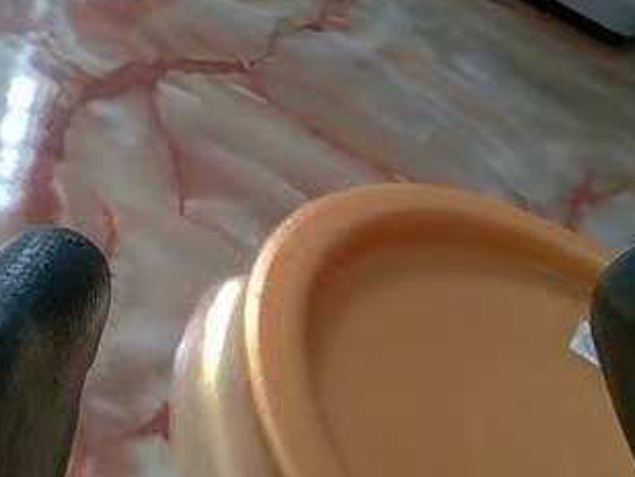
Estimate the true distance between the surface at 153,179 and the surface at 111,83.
5.5 centimeters.
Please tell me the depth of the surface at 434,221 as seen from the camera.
19.6 centimeters.
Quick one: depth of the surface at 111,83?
30.0 centimeters.
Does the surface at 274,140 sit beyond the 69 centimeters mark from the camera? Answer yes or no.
No.
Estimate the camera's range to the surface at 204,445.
13.3 centimeters.
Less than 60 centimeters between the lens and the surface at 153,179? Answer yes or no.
Yes.
